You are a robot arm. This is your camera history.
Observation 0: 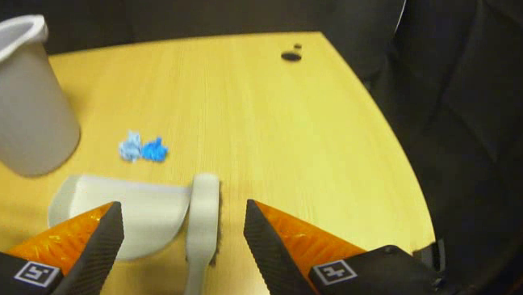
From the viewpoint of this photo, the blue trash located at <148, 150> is 35.1 centimeters away.
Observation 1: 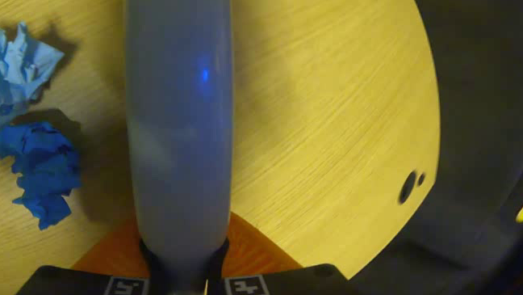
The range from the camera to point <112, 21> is 8.9 centimeters.
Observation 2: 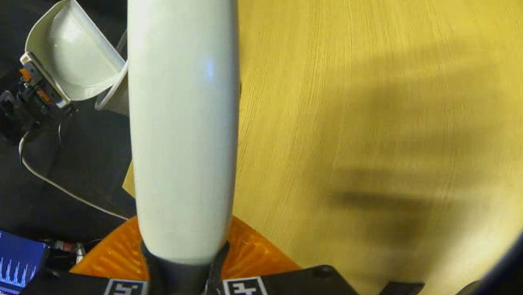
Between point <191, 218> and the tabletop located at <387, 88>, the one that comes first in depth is point <191, 218>.
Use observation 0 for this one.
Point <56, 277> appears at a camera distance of 5.7 centimeters.
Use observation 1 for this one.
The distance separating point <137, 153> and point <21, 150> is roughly 6.0 centimeters.
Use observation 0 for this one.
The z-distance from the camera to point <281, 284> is 9.8 centimeters.
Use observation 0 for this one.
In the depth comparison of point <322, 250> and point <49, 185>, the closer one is point <322, 250>.
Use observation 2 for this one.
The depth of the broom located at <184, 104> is 7.3 centimeters.
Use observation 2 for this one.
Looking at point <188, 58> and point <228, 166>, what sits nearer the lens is point <188, 58>.
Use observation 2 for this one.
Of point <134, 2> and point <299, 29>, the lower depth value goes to point <134, 2>.
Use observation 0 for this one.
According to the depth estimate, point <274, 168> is 36.9 centimeters from the camera.
